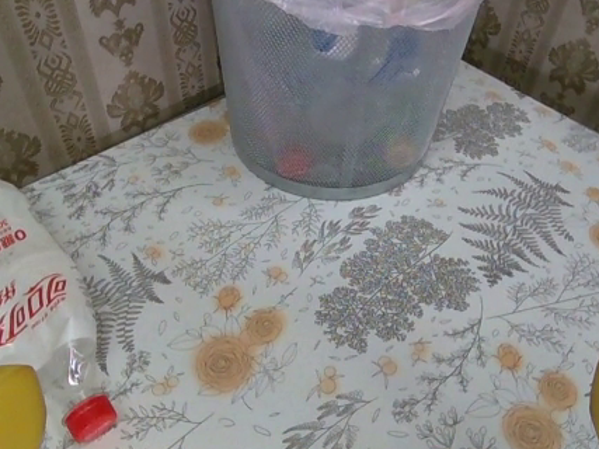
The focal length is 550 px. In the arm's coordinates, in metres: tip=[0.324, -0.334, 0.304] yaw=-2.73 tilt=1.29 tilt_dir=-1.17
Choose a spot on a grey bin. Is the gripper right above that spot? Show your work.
Grey bin: at (358, 35)
Going straight down, the gripper lands: below the image
Offset right in the image ≈ 0.039 m
Offset up in the image ≈ 0.307 m
Image right, in the arm's axes = (cos(yaw), sin(yaw)) = (cos(-2.73), sin(-2.73)) = (-0.916, -0.400)
Image up, in the arm's axes = (-sin(yaw), cos(yaw)) = (0.400, -0.916)
Move = offset right × image right + offset up × image up = 0.039 × (-0.916, -0.400) + 0.307 × (0.400, -0.916) = (0.087, -0.297) m
Target = tip + move = (0.324, -0.334) + (0.087, -0.297) = (0.411, -0.631) m
Distance to move = √(0.087² + (-0.297)²) = 0.309 m
Lined up (within 0.02 m)? 0.309 ≥ 0.02, so no
